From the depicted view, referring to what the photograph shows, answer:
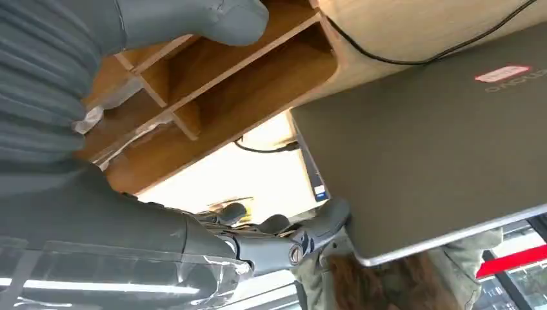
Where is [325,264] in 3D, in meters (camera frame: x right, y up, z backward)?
(0.146, -0.305, -0.790)

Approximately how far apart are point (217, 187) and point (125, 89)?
278mm

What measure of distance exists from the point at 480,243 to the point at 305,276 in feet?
1.48

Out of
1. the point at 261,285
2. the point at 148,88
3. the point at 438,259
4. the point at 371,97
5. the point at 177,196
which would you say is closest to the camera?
the point at 148,88

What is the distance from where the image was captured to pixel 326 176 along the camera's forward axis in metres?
0.20

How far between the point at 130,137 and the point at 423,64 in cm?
32.4

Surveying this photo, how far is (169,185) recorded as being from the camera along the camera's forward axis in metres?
0.41

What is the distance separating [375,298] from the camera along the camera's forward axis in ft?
2.33

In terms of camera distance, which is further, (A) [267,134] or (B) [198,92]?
(A) [267,134]

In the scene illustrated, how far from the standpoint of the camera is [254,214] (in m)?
0.55

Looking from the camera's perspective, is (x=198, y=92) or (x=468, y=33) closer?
(x=198, y=92)

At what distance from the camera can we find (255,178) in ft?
1.48

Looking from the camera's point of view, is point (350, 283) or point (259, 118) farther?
point (350, 283)

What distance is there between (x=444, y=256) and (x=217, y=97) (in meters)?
0.75

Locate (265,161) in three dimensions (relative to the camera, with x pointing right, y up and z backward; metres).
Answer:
(-0.013, -0.007, -0.419)

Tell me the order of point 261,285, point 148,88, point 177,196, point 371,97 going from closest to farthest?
point 148,88 → point 371,97 → point 177,196 → point 261,285

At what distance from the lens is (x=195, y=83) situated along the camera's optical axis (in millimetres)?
163

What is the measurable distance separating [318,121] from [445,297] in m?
0.66

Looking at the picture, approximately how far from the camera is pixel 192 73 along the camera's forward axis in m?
0.17

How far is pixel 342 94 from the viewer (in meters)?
0.33

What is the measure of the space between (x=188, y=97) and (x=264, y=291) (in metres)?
3.85

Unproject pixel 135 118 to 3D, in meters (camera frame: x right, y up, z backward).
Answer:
(-0.087, 0.024, -0.174)

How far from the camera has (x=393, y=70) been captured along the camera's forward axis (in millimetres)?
329
